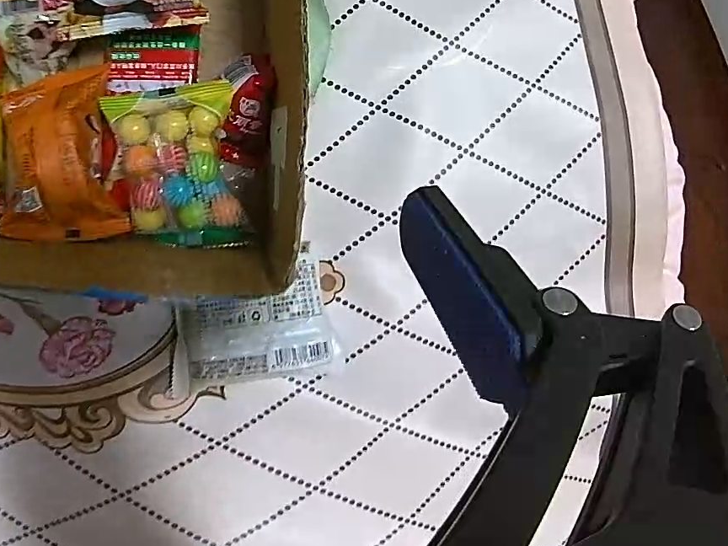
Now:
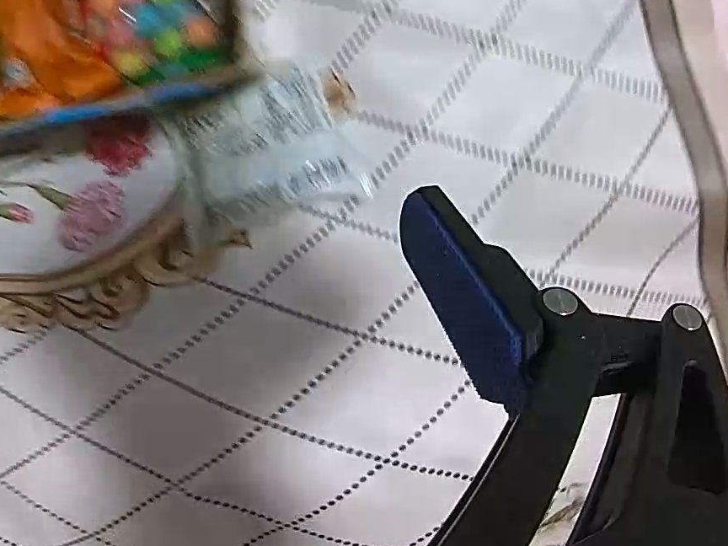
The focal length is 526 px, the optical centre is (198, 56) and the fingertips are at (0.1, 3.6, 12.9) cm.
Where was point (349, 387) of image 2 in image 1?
[298, 529]
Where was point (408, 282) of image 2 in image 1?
[360, 448]
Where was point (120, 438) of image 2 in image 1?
[79, 544]
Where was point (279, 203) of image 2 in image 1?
[262, 370]
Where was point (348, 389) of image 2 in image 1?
[297, 530]
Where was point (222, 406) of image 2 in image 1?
[182, 531]
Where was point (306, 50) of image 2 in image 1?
[315, 241]
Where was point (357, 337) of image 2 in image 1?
[310, 488]
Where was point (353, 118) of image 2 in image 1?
[341, 306]
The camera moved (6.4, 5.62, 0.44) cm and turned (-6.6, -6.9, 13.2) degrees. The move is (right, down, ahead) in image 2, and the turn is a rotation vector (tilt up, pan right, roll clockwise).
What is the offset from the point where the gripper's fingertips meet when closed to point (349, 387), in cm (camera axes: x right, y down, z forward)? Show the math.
Match in image 1: (298, 529)
Lens distortion: too large to triangulate
Depth by eye ≈ 22.3 cm
Right of the camera ≈ 7.7 cm
Down from the camera ≈ 17.0 cm
Offset = (right, down, depth) - fingertips = (7.7, 17.0, 22.3) - (0.1, 3.6, 12.9) = (7.6, 13.4, 9.4) cm
If I closed now, would that point be between the fingertips? no
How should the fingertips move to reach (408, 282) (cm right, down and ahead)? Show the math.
Match in image 1: (360, 448)
Lens distortion: too large to triangulate
Depth by eye ≈ 23.7 cm
Right of the camera ≈ 10.8 cm
Down from the camera ≈ 11.7 cm
Offset = (right, down, depth) - fingertips = (10.8, 11.7, 23.7) - (0.1, 3.6, 12.9) = (10.7, 8.1, 10.8) cm
If I closed now, would that point be between the fingertips? no
